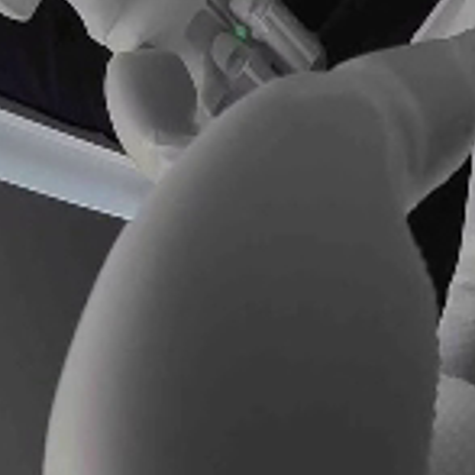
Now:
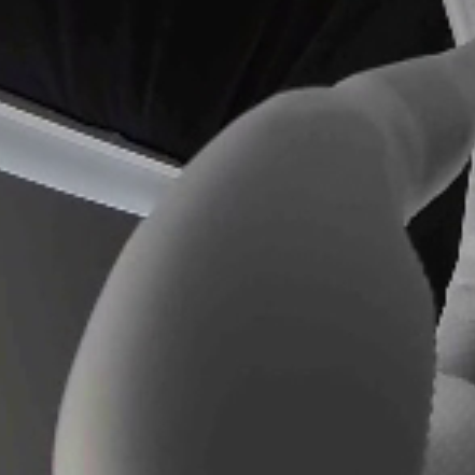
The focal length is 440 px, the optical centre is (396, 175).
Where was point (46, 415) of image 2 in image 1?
[37, 421]
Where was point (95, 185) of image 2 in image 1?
[80, 187]
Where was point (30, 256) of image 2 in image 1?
[17, 263]
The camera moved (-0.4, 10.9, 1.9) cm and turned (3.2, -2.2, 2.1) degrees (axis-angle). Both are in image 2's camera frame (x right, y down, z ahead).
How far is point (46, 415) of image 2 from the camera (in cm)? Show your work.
In image 1: (37, 421)
Lens distortion: too large to triangulate
Estimated depth ≈ 81.3 cm
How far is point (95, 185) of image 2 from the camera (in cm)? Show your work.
In image 1: (80, 187)
Lens distortion: too large to triangulate
Estimated depth ≈ 120.6 cm
